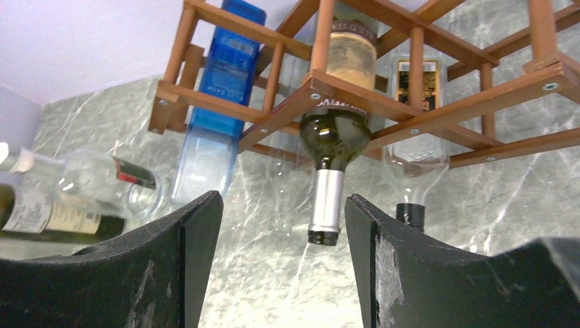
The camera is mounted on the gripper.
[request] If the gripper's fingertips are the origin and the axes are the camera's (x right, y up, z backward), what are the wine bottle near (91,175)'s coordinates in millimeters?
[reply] (-283, 0, -267)
